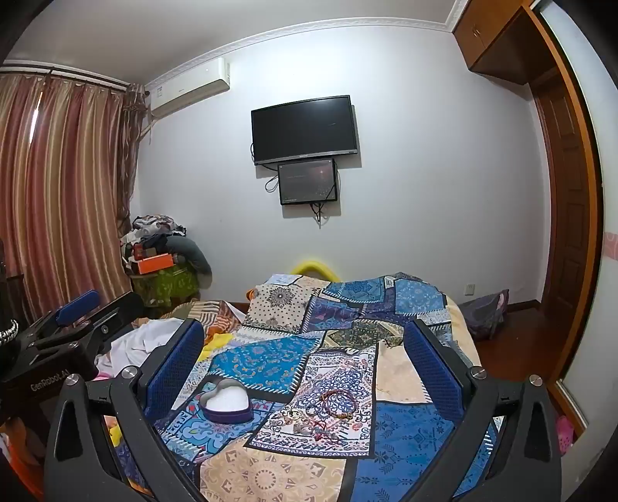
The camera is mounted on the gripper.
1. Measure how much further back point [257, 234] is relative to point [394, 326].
1.14 metres
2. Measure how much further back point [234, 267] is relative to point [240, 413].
1.56 metres
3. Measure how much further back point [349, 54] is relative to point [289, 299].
0.44 metres
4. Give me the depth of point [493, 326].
1.20 metres
